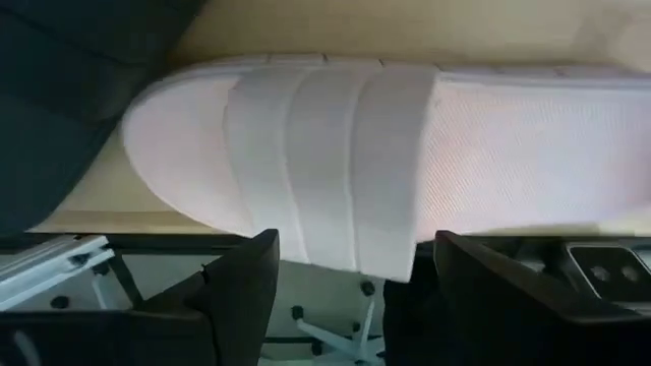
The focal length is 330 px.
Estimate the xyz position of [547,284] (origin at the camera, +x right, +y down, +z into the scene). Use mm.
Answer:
(46, 21, 69)

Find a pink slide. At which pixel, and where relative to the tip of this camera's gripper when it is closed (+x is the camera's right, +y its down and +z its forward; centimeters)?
[345, 163], offset (-0.4, -2.8, 1.4)

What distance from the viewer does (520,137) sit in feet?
0.480

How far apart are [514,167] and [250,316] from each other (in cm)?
13.8

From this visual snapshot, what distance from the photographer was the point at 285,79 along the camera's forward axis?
0.125 meters

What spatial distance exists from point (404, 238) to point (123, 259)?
0.646 ft

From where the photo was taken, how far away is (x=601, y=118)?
0.143 metres

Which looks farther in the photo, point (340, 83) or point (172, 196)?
point (172, 196)

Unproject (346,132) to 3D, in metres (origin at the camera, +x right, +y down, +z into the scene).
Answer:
(0.006, -0.019, 0.118)

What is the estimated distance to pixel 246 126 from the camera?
128 mm

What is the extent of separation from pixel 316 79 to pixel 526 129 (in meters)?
0.095

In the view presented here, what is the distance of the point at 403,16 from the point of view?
13.9 centimetres

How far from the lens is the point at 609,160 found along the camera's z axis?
154mm

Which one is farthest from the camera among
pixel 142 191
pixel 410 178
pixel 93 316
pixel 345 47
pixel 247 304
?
pixel 142 191

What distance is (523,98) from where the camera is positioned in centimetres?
13.6

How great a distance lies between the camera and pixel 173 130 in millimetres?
148

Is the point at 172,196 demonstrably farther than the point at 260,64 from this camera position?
Yes

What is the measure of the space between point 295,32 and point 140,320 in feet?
0.436
